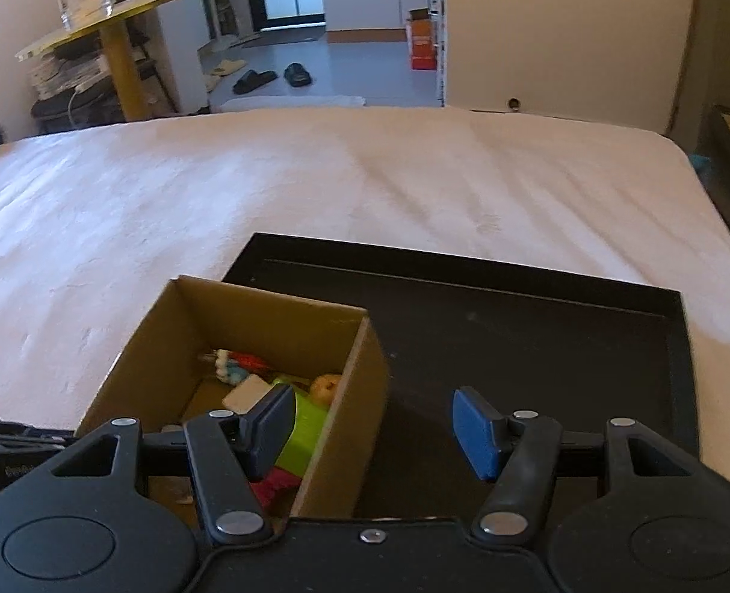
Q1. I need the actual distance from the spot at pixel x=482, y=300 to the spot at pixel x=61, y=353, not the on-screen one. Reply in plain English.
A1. Straight line: 423 millimeters.

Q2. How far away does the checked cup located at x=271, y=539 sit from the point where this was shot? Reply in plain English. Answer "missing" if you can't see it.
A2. missing

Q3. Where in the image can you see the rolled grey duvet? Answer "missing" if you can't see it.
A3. missing

